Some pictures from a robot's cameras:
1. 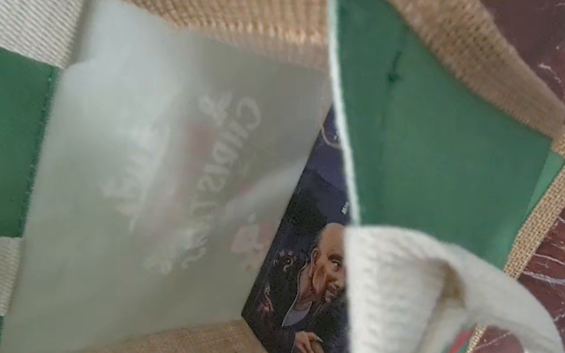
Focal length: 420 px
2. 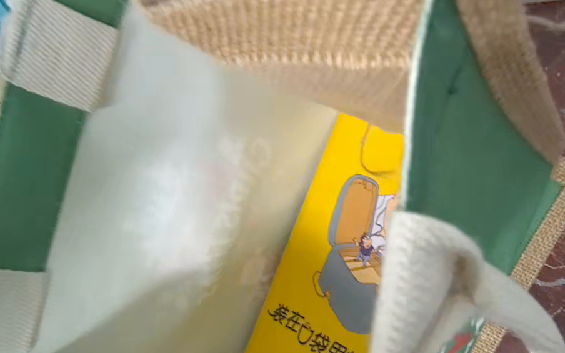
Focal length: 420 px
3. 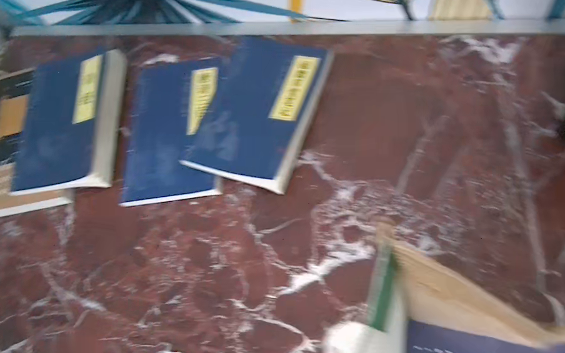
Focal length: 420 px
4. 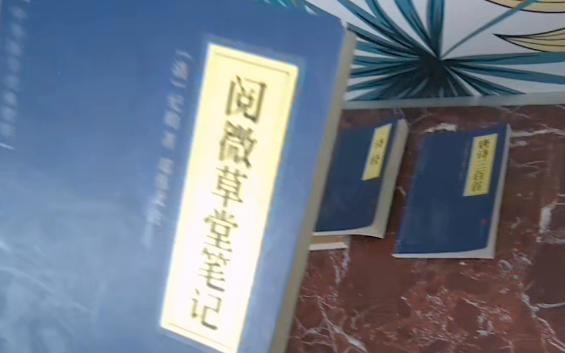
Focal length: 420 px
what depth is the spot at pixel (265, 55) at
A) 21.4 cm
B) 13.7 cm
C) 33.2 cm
B
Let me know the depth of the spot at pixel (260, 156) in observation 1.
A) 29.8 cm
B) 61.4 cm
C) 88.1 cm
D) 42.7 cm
A
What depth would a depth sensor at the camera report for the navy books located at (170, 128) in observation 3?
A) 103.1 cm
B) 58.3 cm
B
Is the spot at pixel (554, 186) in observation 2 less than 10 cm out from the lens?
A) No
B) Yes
A
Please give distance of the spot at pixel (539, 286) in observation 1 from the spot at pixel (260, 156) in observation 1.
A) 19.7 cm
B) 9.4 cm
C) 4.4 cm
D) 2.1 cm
A
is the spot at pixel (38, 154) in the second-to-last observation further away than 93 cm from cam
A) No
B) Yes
A
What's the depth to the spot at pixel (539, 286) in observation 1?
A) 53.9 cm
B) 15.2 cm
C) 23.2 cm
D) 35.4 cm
C
